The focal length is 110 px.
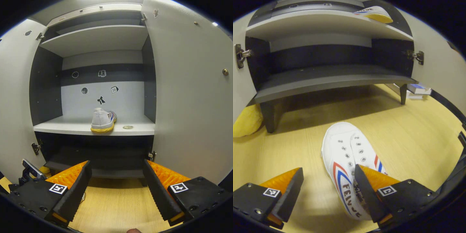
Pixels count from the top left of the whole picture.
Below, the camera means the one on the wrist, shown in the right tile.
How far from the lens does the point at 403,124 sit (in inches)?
10.37

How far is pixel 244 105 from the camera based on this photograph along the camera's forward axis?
0.304 ft

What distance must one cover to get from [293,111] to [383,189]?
11.82 inches

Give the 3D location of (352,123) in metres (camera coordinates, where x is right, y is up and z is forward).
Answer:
(0.009, -0.018, 0.254)

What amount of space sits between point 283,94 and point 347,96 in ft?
0.820

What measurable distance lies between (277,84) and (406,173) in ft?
1.065

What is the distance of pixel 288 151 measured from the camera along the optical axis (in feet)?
0.552

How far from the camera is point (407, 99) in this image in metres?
0.384

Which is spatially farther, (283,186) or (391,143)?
(391,143)

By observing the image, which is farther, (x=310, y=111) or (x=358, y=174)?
(x=310, y=111)

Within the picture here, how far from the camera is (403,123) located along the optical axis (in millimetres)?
267

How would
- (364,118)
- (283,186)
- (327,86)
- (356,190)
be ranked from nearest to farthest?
(283,186) < (356,190) < (327,86) < (364,118)

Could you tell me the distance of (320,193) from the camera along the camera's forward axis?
11.4 cm

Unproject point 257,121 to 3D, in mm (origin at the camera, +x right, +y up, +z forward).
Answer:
(-226, -14, 181)

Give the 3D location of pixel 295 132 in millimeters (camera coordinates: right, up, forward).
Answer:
(-123, -42, 213)

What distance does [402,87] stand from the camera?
1.058 ft

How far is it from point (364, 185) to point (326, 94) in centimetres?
34.0

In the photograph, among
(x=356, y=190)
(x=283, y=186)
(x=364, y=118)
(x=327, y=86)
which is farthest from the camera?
(x=364, y=118)

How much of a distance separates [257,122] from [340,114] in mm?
227

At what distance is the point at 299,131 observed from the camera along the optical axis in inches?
8.48

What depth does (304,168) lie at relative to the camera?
0.484 feet

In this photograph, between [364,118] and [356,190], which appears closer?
[356,190]

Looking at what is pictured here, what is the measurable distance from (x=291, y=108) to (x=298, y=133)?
0.407ft
